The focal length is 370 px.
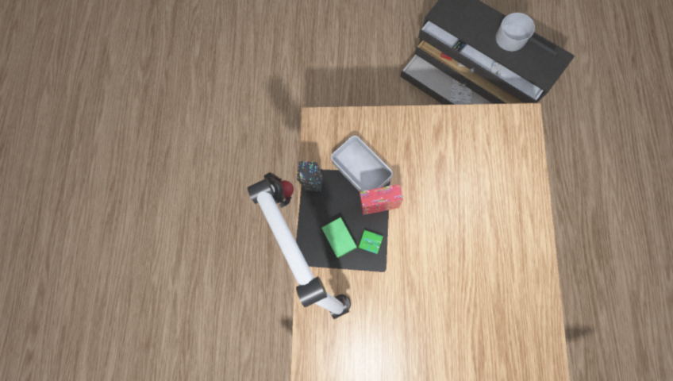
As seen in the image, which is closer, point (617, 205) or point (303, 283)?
point (303, 283)

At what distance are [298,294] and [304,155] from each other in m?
0.849

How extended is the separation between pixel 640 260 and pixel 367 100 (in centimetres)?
189.7

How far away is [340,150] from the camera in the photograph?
160.8 centimetres

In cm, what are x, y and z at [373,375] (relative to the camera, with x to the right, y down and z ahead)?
(14.3, 72.0, 143.6)

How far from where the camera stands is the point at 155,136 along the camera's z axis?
8.467 ft

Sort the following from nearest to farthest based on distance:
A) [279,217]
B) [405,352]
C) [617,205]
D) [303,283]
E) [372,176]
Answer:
[303,283] → [279,217] → [405,352] → [372,176] → [617,205]

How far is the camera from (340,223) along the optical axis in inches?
59.62

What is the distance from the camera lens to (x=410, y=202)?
5.140ft

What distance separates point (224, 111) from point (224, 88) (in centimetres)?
17.6

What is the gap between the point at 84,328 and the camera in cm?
233.7

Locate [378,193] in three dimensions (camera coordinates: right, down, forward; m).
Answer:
(0.157, 0.010, 1.389)

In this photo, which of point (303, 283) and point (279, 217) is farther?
point (279, 217)

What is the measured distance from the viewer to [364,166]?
1612mm

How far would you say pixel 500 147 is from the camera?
1.585 m

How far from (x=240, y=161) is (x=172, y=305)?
1.012 metres

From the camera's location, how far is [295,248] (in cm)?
97.8

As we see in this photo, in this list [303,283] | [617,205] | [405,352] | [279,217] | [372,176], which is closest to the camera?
[303,283]

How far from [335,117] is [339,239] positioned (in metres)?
0.555

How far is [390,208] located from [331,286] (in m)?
0.406

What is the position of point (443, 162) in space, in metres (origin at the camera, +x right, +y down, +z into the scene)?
(0.460, -0.121, 1.592)

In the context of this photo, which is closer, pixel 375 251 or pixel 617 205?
pixel 375 251

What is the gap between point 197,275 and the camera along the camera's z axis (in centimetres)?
235.0
